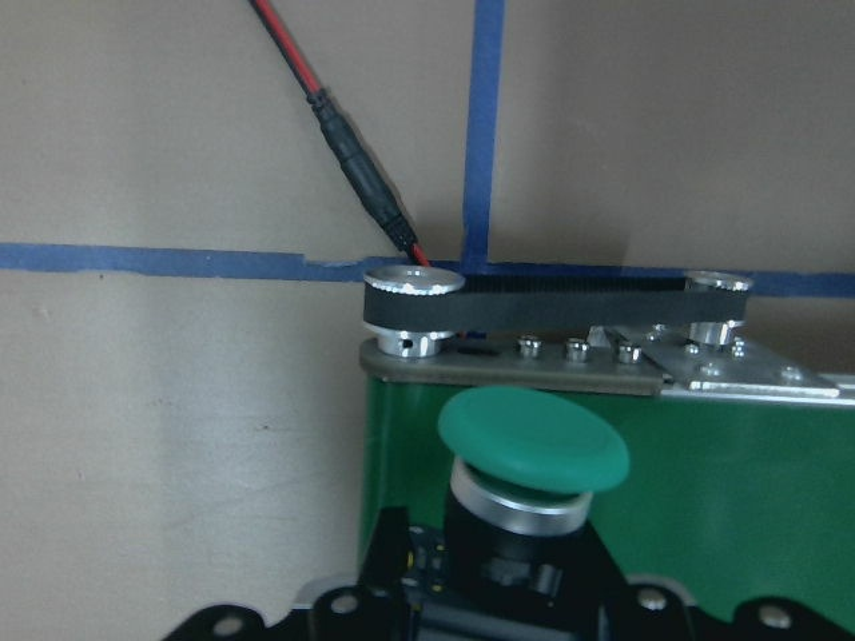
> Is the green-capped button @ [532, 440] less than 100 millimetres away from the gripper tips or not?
yes
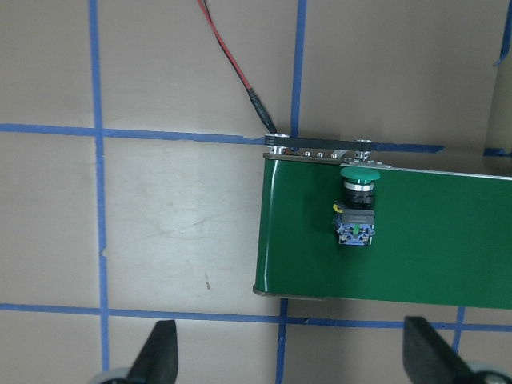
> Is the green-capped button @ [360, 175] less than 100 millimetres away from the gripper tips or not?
no
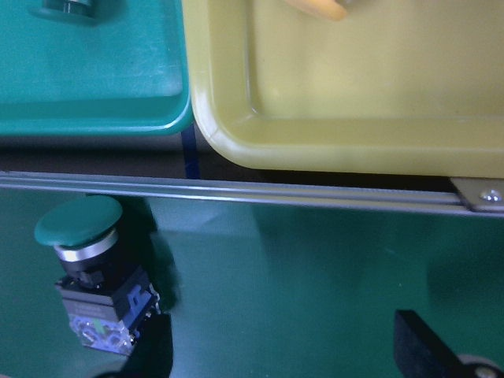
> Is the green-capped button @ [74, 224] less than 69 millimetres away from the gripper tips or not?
no
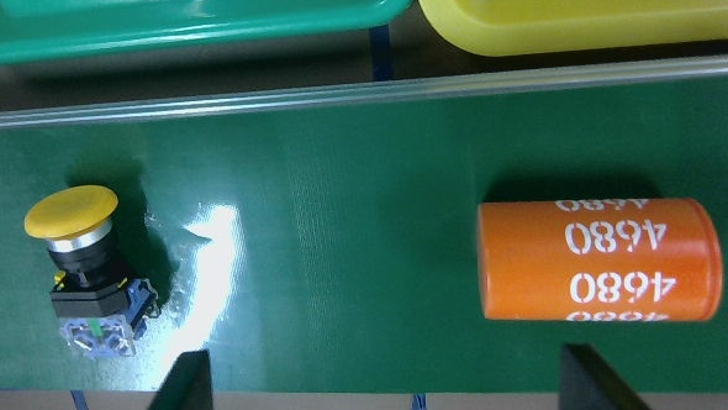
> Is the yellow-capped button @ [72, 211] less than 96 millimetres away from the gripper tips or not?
no
